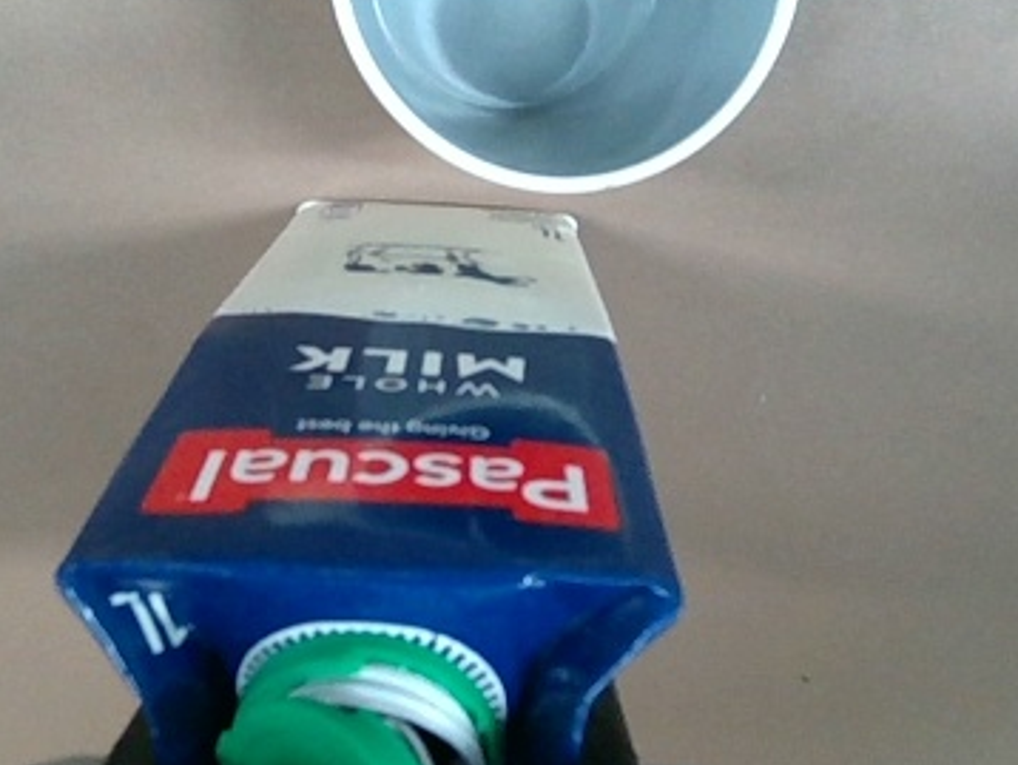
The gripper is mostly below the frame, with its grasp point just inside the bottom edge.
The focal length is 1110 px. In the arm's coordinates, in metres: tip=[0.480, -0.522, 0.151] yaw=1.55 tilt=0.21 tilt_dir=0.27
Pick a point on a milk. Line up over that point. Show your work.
Milk: pixel (382, 493)
Where the gripper would land: (387, 400)
Error right in the picture ≈ 0.001 m
Error up in the picture ≈ 0.055 m, ignoring height (the point only appears below the landing spot because of the viewpoint)
Picture right, in the arm's axes = (cos(yaw), sin(yaw)) = (cos(1.55), sin(1.55)) = (0.021, 1.000)
Picture up, in the arm's axes = (-sin(yaw), cos(yaw)) = (-1.000, 0.021)
Move = error right · picture right + error up · picture up = 0.001 · (0.021, 1.000) + 0.055 · (-1.000, 0.021) = (-0.055, 0.002) m
New position = tip + move = (0.480, -0.522) + (-0.055, 0.002) = (0.425, -0.520) m
Distance to move = √((-0.055)² + 0.002²) = 0.055 m
Already lined up (within 0.02 m)? 0.055 ≥ 0.02, so no
